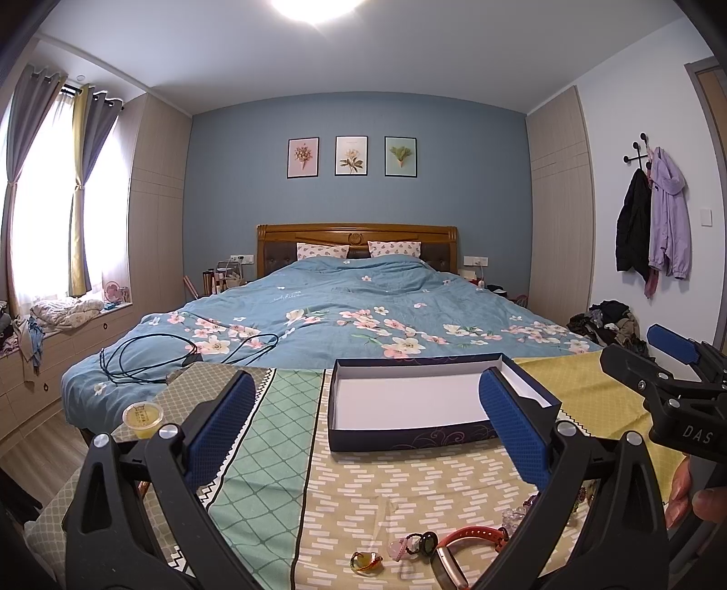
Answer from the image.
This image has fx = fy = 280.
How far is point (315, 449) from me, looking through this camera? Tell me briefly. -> Estimated at 27.2 cm.
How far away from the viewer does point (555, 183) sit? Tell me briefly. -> That's 200.0 cm.
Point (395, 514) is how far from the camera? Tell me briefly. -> Looks like 18.5 cm.
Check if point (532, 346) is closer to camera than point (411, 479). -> no
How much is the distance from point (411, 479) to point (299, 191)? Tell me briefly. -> Roughly 256.0 cm in a straight line.
